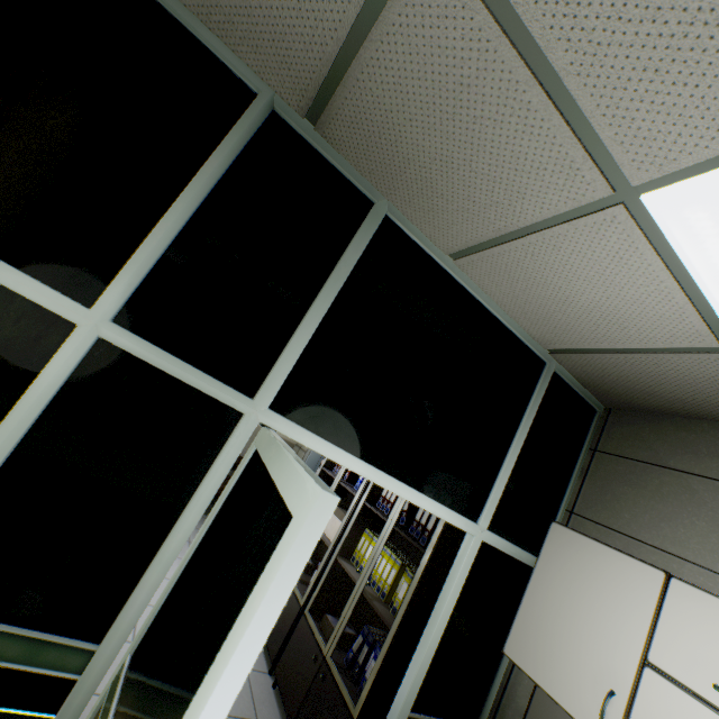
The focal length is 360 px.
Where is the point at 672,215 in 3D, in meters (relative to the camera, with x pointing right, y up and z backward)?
(1.07, 0.49, -1.23)

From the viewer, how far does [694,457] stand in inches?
85.9

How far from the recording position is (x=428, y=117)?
4.47 feet

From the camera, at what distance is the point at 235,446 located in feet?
5.19

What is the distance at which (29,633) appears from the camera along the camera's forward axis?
1.30m

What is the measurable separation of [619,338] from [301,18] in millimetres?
2071

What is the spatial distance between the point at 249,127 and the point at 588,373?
2486 millimetres

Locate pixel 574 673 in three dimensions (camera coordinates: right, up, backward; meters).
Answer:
(1.05, -1.53, -1.75)

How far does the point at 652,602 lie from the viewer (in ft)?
5.49

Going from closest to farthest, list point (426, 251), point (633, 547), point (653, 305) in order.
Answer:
1. point (653, 305)
2. point (426, 251)
3. point (633, 547)

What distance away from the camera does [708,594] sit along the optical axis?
1.55 meters

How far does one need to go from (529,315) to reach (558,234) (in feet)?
2.36

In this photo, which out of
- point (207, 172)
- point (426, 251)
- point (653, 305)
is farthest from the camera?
point (426, 251)

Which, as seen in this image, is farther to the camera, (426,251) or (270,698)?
(270,698)

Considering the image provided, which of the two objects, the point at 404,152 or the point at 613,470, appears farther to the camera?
the point at 613,470

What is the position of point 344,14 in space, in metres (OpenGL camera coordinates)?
(-0.05, 1.14, -1.19)

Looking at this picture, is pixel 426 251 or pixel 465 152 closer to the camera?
pixel 465 152

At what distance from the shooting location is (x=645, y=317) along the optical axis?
1.72 m

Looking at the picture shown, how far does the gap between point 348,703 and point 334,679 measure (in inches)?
9.0

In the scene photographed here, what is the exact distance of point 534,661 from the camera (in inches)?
74.9

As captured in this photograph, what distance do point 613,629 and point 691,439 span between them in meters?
1.27

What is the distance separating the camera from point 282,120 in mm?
1678

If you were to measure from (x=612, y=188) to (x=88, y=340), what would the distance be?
77.9 inches
